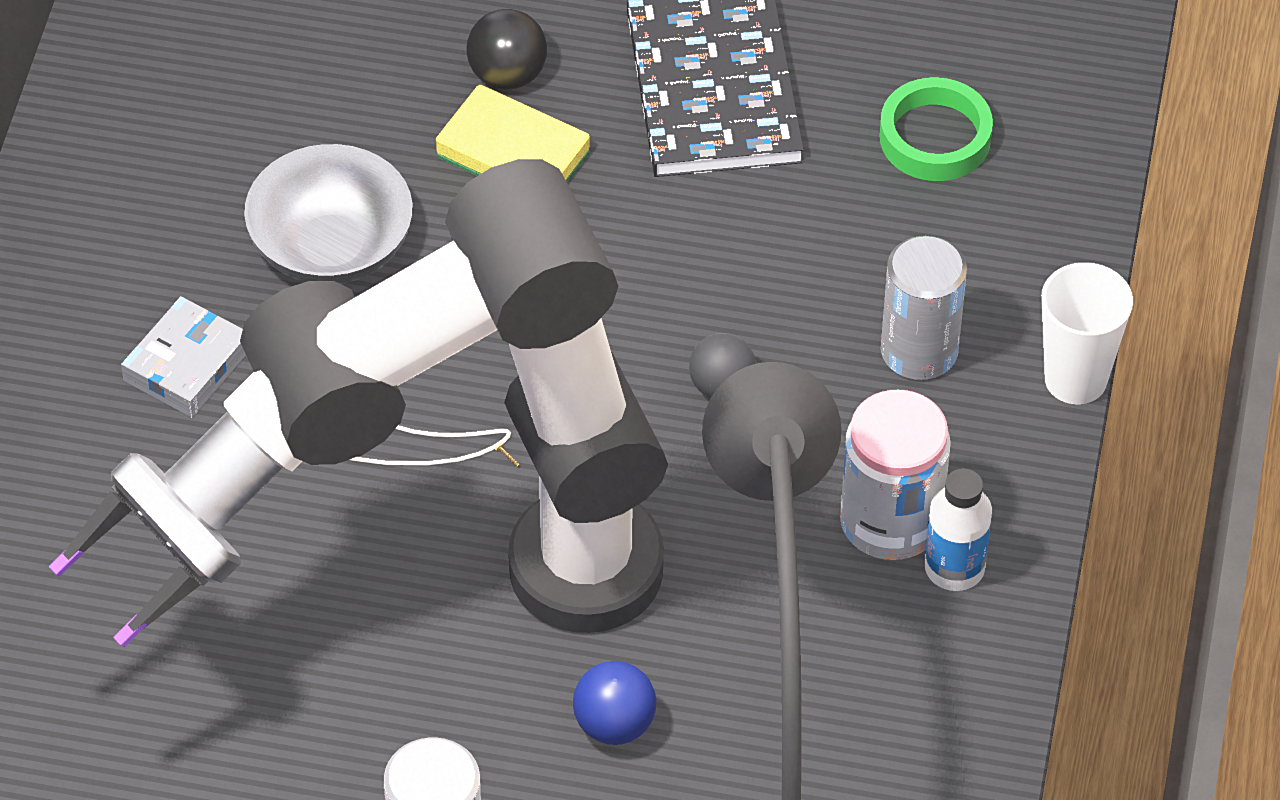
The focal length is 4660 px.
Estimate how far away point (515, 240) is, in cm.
341.5
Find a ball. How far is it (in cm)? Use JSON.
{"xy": [506, 49], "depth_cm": 408.1}
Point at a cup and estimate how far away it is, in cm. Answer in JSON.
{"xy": [1082, 329], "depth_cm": 393.9}
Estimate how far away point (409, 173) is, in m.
4.079
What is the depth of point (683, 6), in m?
4.170
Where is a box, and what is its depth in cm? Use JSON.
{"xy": [185, 357], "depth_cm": 392.7}
